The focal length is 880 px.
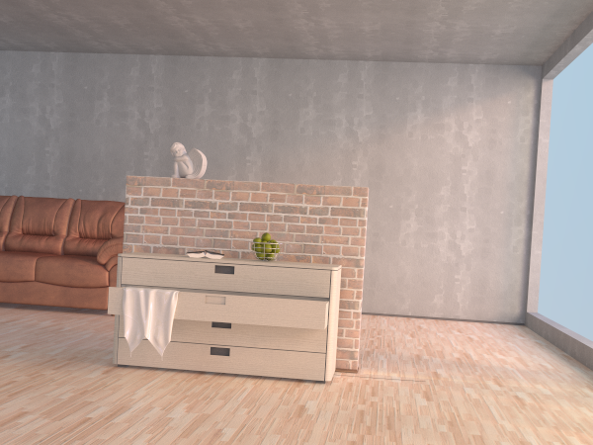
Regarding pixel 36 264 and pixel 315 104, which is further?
pixel 315 104

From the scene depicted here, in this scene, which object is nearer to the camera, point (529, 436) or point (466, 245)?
point (529, 436)

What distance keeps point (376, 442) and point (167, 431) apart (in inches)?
31.4

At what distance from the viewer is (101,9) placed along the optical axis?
23.1 feet

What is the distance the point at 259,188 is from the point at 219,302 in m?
0.90

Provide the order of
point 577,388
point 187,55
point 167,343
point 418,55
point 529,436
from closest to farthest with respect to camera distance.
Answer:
1. point 529,436
2. point 167,343
3. point 577,388
4. point 418,55
5. point 187,55

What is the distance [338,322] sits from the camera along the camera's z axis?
16.4ft

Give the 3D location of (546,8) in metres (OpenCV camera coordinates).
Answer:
(1.78, -1.52, 6.41)

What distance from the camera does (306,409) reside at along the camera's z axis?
3866mm

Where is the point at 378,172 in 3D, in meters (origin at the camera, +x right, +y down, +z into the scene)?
(0.79, -0.48, 8.62)

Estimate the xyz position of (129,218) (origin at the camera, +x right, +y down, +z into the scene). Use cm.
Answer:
(-98, -3, 512)

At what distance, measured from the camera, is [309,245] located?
501 cm

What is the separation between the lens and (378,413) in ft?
12.7

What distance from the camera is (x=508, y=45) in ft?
25.2

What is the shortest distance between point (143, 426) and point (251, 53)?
5.76 meters

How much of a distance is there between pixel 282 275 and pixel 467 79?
4.63 meters

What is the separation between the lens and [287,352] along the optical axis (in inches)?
179

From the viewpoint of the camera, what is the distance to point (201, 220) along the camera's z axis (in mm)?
5079

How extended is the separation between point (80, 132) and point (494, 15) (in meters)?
4.37

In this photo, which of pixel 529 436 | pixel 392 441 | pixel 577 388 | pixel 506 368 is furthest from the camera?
pixel 506 368

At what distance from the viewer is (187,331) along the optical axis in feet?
15.1

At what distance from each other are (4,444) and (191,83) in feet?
20.5

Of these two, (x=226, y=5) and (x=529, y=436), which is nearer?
(x=529, y=436)
